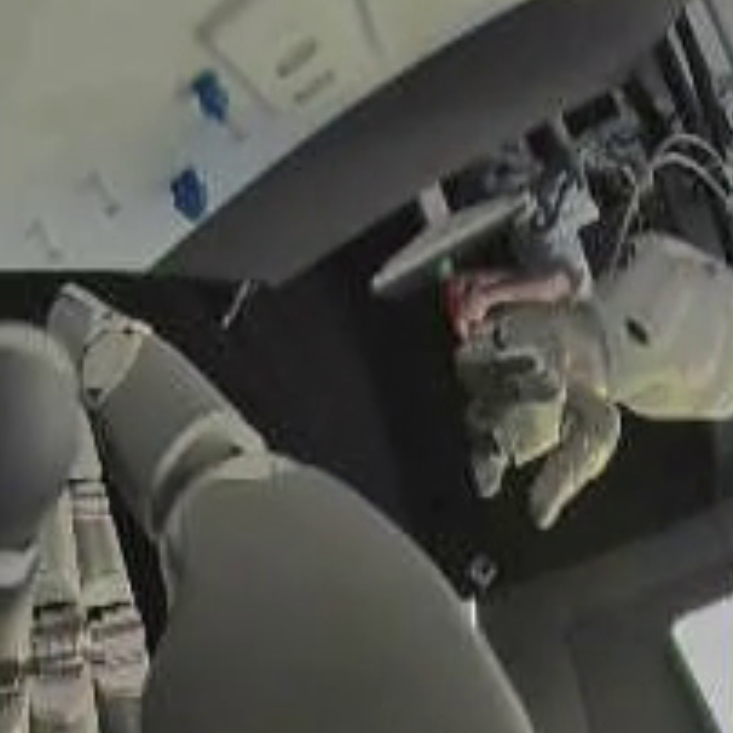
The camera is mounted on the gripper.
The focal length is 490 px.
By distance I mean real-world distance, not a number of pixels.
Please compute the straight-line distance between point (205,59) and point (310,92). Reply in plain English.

Between point (205,59) and point (310,92), the distance is 0.083 m.

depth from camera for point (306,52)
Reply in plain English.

Point (306,52) lies at roughly 0.244 m from the camera.

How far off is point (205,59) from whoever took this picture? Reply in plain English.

The camera sees point (205,59) at a depth of 0.212 m.

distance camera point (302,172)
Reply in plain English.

The photo places point (302,172) at a depth of 0.411 m.

